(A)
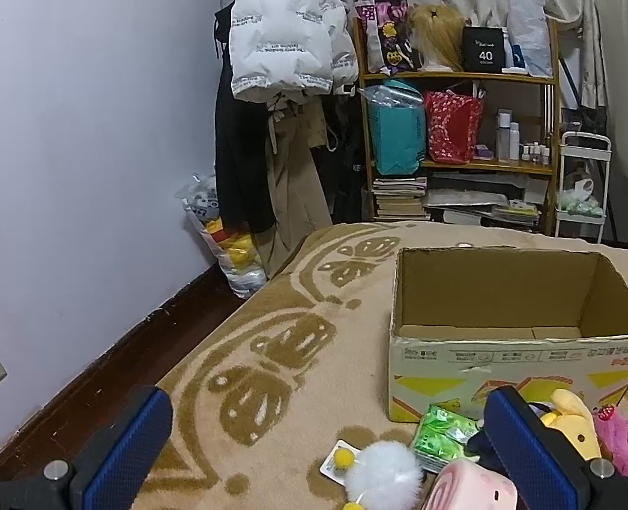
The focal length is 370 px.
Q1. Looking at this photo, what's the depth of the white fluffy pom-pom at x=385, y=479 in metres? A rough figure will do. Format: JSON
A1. {"value_m": 0.22}

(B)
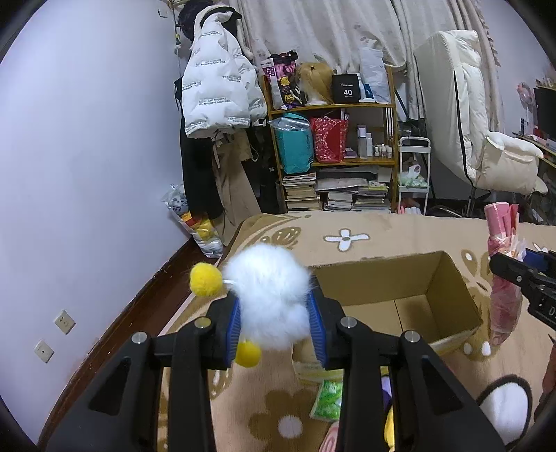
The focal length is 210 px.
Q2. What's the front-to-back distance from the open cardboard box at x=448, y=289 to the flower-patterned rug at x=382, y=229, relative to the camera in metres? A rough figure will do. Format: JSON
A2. {"value_m": 0.28}

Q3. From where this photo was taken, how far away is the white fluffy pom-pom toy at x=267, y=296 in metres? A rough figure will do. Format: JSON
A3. {"value_m": 0.10}

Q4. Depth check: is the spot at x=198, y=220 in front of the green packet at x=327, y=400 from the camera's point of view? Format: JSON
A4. {"value": false}

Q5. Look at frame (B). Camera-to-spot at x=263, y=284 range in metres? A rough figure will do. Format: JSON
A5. {"value_m": 0.10}

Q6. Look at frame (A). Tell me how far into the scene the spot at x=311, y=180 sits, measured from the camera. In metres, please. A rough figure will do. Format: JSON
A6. {"value_m": 1.29}

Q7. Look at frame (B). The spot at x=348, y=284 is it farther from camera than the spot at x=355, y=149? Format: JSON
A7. {"value": false}

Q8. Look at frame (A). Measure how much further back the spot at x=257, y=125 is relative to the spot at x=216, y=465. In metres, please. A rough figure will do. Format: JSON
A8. {"value_m": 0.85}

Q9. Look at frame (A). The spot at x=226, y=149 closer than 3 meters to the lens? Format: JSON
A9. {"value": true}

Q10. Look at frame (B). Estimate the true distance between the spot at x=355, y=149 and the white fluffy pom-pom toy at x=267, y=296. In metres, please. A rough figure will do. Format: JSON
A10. {"value_m": 1.30}

